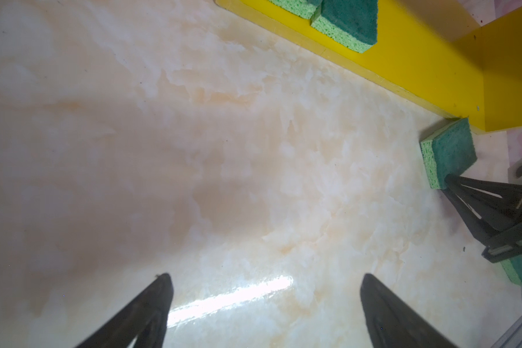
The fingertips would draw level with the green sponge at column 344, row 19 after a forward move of 16.1 cm.
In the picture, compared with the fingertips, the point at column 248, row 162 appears higher.
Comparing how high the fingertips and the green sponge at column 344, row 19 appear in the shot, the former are lower.
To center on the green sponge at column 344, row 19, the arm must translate right.
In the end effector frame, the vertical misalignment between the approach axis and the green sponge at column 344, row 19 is 12.7 cm up.
